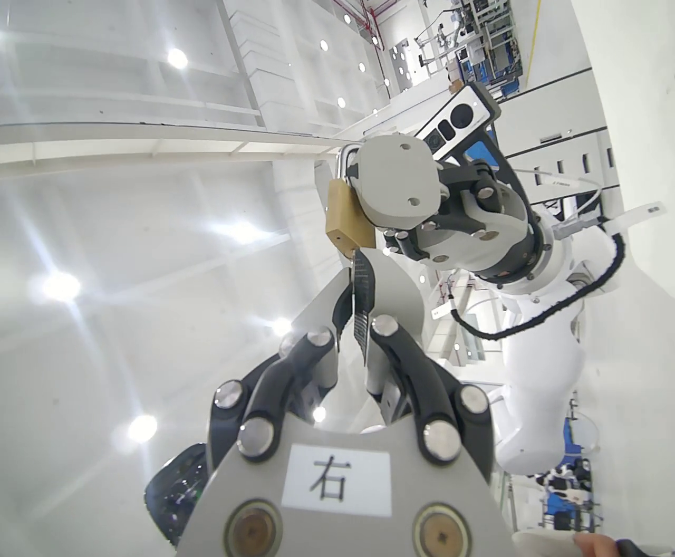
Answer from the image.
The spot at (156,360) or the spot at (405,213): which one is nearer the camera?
the spot at (405,213)
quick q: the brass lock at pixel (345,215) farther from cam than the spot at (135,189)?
no
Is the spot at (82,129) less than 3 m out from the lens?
yes
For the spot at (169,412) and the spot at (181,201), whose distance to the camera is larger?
the spot at (181,201)
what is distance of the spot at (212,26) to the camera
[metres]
about 3.75 m
